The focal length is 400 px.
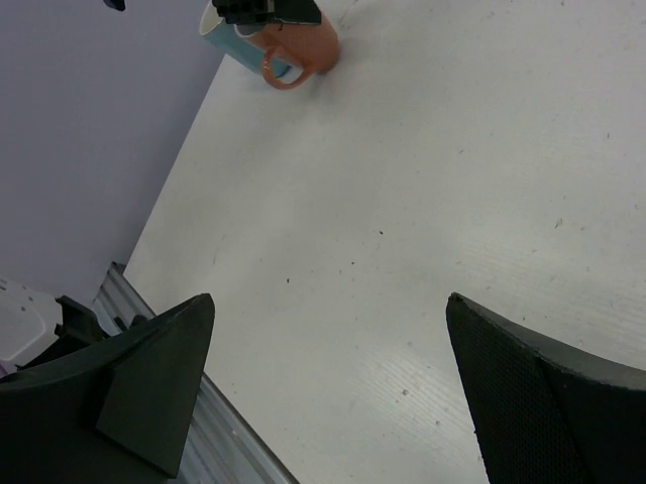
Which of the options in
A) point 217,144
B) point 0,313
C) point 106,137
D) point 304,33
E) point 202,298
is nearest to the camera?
point 202,298

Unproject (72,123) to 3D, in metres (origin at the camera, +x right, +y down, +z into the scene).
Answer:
(-0.417, -0.201, 0.632)

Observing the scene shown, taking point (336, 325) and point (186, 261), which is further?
point (186, 261)

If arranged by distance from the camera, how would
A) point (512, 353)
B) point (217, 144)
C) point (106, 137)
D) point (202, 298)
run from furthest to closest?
point (106, 137) > point (217, 144) > point (202, 298) > point (512, 353)

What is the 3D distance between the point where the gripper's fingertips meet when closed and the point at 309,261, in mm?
258

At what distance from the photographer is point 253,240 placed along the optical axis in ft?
1.57

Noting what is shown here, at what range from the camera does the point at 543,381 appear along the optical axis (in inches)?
3.19

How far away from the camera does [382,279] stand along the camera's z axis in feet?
1.12

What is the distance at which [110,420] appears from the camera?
0.262 ft

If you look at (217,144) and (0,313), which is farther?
(217,144)

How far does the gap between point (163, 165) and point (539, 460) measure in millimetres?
777

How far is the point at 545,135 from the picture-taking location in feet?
0.94

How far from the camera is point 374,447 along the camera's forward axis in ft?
0.98

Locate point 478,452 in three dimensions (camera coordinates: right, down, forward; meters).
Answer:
(0.094, 0.130, 0.251)

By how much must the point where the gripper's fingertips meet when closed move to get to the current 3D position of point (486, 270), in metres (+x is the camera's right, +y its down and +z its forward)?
(0.113, -0.002, 0.135)

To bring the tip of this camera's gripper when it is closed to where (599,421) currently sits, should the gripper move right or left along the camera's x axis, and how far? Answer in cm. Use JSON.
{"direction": "right", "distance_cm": 4.5}

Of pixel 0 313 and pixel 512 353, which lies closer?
pixel 512 353

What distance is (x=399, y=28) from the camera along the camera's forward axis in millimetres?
426

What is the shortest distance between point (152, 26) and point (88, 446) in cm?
76.8

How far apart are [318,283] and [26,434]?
0.33 m

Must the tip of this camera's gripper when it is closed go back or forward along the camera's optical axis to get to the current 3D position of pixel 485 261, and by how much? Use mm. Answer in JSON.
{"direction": "forward", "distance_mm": 137}

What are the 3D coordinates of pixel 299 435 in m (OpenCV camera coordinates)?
(-0.028, 0.164, 0.347)

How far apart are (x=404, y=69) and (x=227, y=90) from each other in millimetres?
366

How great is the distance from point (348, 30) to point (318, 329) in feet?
1.20

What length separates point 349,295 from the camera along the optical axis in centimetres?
35.8

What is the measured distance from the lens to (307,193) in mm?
441

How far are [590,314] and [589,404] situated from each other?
0.663ft
